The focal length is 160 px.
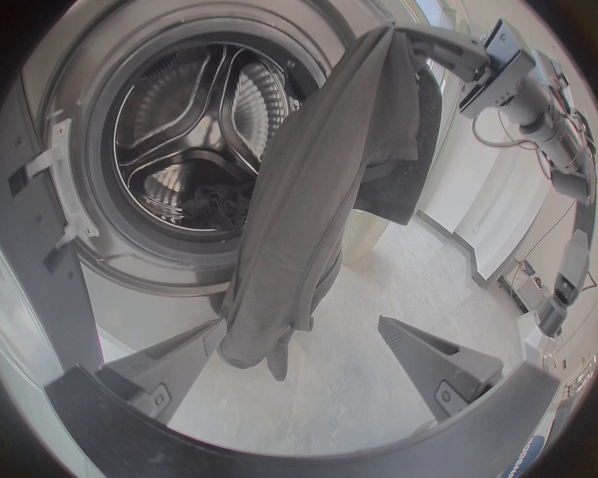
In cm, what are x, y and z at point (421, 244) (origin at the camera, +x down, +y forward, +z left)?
(5.3, 129.4, -115.2)

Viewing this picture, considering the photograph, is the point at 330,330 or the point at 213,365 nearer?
the point at 213,365

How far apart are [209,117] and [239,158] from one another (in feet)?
0.47

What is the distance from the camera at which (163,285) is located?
0.652 ft

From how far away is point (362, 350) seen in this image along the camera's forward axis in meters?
0.47

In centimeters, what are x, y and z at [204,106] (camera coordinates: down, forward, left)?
(-31.2, 28.1, 22.3)

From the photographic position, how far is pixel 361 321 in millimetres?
566

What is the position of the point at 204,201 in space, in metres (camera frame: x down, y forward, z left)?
(-0.083, 0.325, 0.210)

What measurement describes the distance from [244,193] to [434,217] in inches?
92.07

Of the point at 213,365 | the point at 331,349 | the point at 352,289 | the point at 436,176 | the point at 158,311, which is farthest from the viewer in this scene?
the point at 436,176

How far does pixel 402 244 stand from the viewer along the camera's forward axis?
1.17 meters

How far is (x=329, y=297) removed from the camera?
62.8 centimetres

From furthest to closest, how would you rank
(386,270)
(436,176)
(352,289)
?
1. (436,176)
2. (386,270)
3. (352,289)

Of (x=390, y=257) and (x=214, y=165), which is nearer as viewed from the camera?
(x=214, y=165)

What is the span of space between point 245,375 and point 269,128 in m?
0.71

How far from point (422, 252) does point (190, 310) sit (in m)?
1.56

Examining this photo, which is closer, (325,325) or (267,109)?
(267,109)

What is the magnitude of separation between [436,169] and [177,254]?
7.914 feet

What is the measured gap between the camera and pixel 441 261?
1150mm

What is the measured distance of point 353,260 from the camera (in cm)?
80.4

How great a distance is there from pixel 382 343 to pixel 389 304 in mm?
213

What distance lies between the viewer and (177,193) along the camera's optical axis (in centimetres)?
37.3

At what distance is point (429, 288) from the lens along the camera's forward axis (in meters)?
0.82
